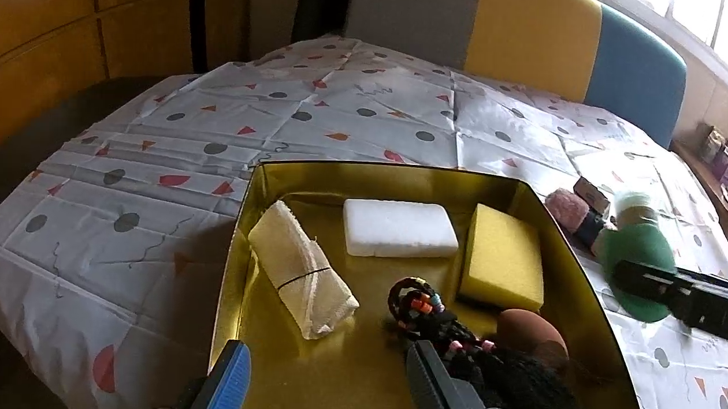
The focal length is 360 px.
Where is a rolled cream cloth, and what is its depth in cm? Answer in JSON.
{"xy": [304, 271], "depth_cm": 26.2}
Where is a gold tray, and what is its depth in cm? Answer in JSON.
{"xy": [244, 219], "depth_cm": 27.6}
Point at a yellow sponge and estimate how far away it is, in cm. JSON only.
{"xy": [504, 259], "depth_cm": 27.2}
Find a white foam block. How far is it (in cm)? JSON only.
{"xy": [400, 229], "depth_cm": 30.0}
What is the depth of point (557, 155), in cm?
53.1
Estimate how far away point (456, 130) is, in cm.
51.1
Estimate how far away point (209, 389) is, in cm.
8.6
